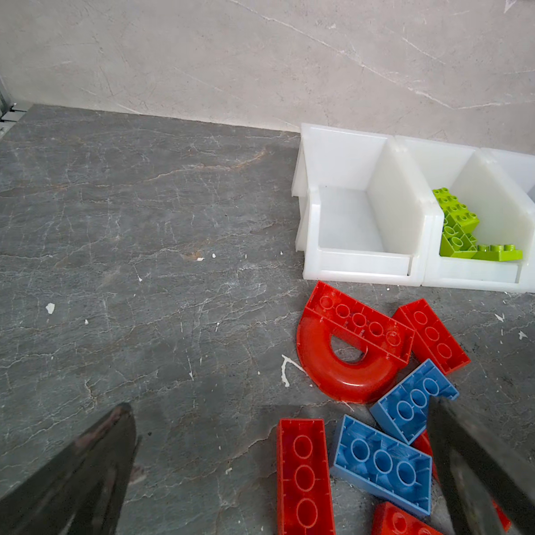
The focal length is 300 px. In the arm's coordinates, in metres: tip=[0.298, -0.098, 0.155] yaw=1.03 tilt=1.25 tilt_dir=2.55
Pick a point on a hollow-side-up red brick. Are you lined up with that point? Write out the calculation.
Hollow-side-up red brick: pixel (304, 477)
Where the gripper would land, going straight down: (250, 502)
Gap right in the image: about 0.033 m
Gap up in the image: about 0.009 m
Image right, in the arm's axes = (cos(yaw), sin(yaw)) = (cos(1.03), sin(1.03)) = (0.515, 0.857)
Image up, in the arm's axes = (-sin(yaw), cos(yaw)) = (-0.857, 0.515)
Move = gap right * image right + gap up * image up = 0.033 * (0.515, 0.857) + 0.009 * (-0.857, 0.515) = (0.009, 0.033) m
Goal = tip + move = (0.298, -0.098) + (0.009, 0.033) = (0.307, -0.065) m
Distance to move = sqrt(0.009^2 + 0.033^2) = 0.034 m
Lined up (within 0.02 m)? 0.034 >= 0.02, so no
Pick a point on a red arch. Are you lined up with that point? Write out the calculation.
Red arch: pixel (348, 366)
Where the gripper would land, going straight down: (250, 502)
Gap right in the image: about 0.075 m
Gap up in the image: about 0.083 m
Image right, in the arm's axes = (cos(yaw), sin(yaw)) = (cos(1.03), sin(1.03)) = (0.515, 0.857)
Image up, in the arm's axes = (-sin(yaw), cos(yaw)) = (-0.857, 0.515)
Move = gap right * image right + gap up * image up = 0.075 * (0.515, 0.857) + 0.083 * (-0.857, 0.515) = (-0.033, 0.107) m
Goal = tip + move = (0.298, -0.098) + (-0.033, 0.107) = (0.265, 0.009) m
Distance to move = sqrt((-0.033)^2 + 0.107^2) = 0.112 m
Lined up (within 0.02 m)? 0.112 >= 0.02, so no
